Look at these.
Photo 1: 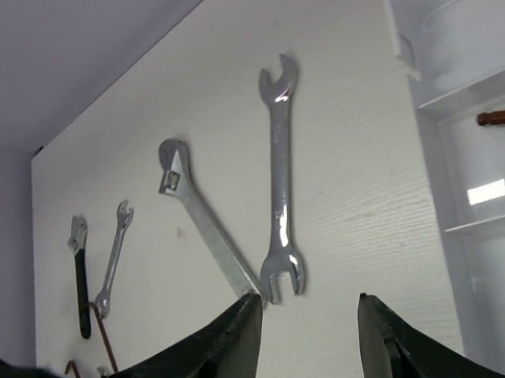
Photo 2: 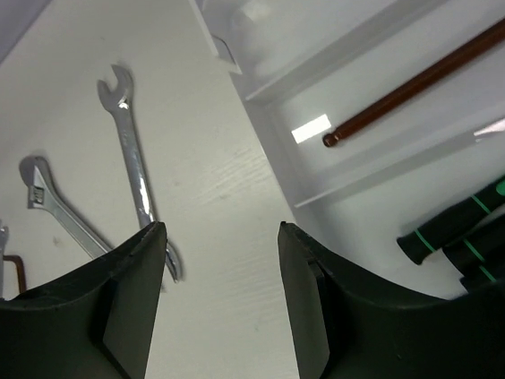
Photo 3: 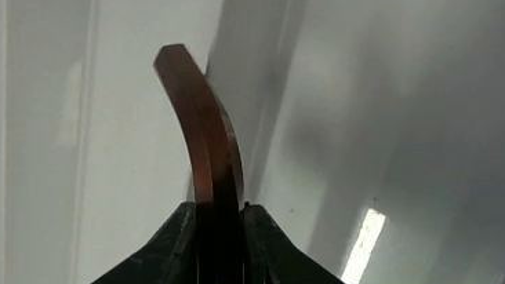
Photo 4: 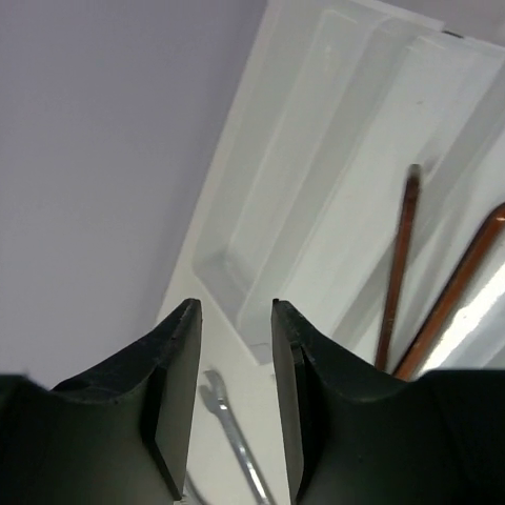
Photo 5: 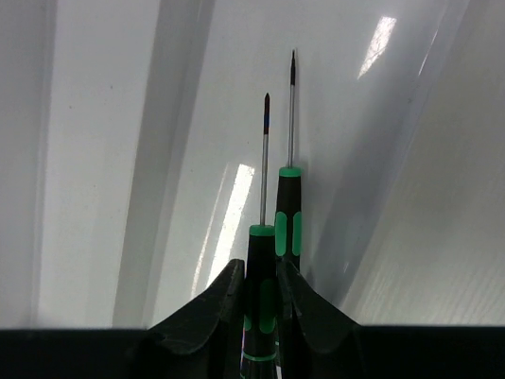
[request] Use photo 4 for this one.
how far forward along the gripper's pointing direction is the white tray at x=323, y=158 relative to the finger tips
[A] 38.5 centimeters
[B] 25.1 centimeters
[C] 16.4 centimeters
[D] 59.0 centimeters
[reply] C
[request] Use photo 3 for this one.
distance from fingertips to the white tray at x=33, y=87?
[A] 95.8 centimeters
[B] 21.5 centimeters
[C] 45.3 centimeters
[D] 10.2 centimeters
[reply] D
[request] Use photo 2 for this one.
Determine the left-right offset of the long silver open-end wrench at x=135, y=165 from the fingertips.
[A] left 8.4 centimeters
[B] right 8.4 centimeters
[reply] A
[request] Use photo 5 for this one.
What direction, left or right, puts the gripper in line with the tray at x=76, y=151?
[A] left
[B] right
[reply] A
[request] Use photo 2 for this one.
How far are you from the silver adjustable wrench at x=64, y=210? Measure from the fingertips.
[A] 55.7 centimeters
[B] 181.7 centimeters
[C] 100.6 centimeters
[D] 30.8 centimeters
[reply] D
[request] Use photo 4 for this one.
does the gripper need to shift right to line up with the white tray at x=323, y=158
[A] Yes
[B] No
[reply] A
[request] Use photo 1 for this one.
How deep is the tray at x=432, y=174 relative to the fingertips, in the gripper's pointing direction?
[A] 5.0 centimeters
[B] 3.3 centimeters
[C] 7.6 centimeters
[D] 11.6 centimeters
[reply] D
